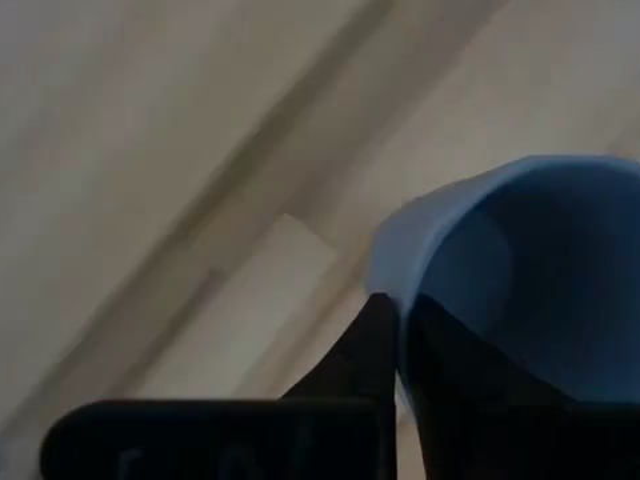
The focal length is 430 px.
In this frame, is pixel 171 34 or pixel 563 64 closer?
pixel 171 34

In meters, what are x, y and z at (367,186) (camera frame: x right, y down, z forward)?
(0.029, -0.033, 0.261)

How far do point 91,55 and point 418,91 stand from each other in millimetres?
173

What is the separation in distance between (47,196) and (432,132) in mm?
206

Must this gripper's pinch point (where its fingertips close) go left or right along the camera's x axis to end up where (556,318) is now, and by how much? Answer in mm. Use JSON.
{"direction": "right", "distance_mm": 67}

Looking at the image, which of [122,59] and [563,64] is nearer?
[122,59]

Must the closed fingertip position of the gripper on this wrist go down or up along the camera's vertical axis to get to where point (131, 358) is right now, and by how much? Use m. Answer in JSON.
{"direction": "down", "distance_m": 0.049}

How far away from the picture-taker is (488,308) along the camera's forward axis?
17.2 cm

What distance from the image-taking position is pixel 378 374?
0.065 metres

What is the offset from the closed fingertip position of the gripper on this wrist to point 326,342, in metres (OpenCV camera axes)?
(-0.017, 0.042, 0.157)

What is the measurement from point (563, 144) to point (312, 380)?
266mm

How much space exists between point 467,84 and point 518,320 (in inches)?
6.29

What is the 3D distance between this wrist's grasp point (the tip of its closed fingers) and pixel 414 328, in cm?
2.2

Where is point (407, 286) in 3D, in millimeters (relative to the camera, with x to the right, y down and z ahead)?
(19, 10, 94)

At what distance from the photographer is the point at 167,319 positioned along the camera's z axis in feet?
0.858

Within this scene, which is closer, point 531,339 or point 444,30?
point 531,339

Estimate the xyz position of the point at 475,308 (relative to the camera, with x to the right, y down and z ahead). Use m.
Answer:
(0.064, 0.028, 0.171)

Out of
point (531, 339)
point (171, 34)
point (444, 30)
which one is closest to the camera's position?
point (531, 339)

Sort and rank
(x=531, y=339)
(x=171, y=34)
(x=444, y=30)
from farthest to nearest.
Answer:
(x=444, y=30)
(x=171, y=34)
(x=531, y=339)

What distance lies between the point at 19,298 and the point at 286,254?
0.130 meters

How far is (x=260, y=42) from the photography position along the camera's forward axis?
21.3 centimetres

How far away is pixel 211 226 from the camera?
0.259 metres

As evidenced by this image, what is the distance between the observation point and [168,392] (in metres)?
0.263

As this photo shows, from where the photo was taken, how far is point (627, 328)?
12.8cm

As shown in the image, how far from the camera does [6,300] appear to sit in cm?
21.3

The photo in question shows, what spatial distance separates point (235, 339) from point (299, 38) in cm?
17.1

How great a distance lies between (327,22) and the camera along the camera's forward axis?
21.3cm
